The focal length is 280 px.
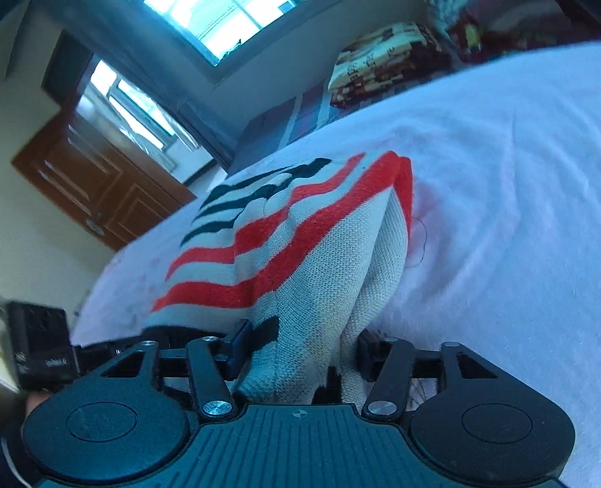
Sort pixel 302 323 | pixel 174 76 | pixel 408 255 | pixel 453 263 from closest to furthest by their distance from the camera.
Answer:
pixel 302 323 < pixel 453 263 < pixel 408 255 < pixel 174 76

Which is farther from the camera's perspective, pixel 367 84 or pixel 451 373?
pixel 367 84

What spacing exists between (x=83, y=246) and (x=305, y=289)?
96.73 inches

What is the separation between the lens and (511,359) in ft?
0.305

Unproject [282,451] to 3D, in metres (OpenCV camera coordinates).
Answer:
(-0.003, 0.039, 0.048)

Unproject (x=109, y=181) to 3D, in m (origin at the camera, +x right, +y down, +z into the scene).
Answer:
(-1.647, -0.690, 1.947)

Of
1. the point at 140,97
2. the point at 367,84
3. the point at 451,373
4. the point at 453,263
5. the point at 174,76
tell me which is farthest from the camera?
the point at 140,97

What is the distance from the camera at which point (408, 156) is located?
8.15 inches

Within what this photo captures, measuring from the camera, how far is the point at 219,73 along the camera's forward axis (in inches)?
60.02

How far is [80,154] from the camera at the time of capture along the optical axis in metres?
1.716

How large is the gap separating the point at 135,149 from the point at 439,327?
112.12 inches

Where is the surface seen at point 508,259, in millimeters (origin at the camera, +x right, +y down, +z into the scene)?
(110, -1, 117)

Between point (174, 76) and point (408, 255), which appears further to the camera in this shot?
point (174, 76)

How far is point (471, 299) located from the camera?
0.121m

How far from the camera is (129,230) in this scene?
2.073m

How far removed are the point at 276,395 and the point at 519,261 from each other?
13.2 cm

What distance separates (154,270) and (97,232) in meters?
2.024

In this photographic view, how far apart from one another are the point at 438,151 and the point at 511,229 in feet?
0.316

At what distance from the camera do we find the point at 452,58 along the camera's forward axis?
72.6 cm

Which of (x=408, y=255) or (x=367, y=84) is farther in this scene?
(x=367, y=84)

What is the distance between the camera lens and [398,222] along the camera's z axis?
0.123 m

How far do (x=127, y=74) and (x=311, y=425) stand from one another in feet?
6.959

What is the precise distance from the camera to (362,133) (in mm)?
271
